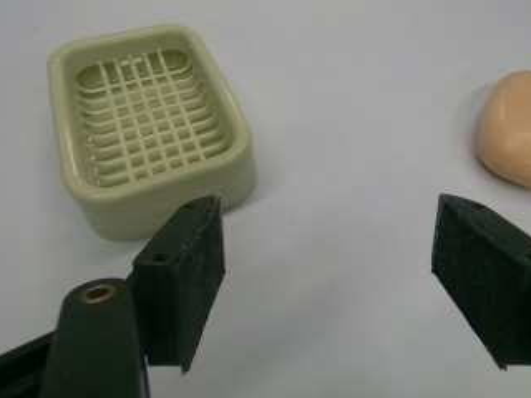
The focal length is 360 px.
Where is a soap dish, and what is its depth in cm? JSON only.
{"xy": [153, 131], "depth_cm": 19.5}
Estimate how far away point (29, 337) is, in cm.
14.6
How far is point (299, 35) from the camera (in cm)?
27.7
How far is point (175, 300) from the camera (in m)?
0.068
